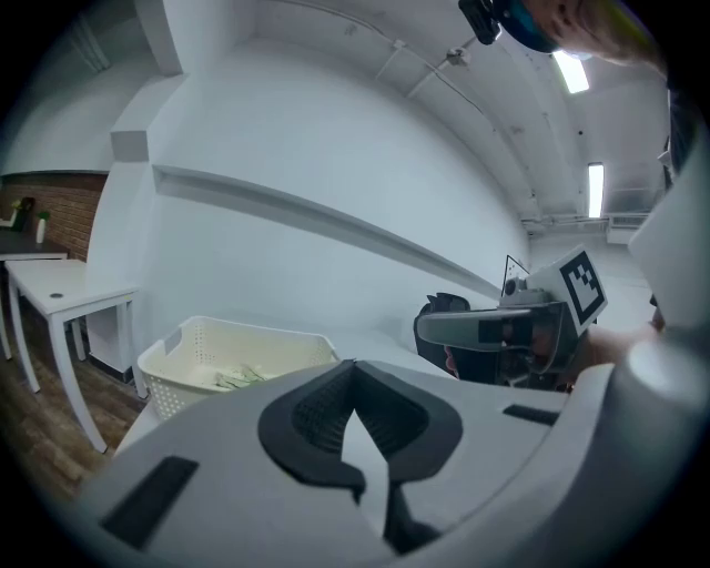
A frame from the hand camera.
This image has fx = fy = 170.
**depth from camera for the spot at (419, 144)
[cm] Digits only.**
127.3

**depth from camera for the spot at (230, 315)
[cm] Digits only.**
92.0

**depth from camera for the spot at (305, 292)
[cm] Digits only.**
111.7

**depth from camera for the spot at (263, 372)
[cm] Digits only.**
40.6

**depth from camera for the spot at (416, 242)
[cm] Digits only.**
130.3

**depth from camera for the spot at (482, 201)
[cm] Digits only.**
175.4

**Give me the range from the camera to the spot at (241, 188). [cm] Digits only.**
85.6

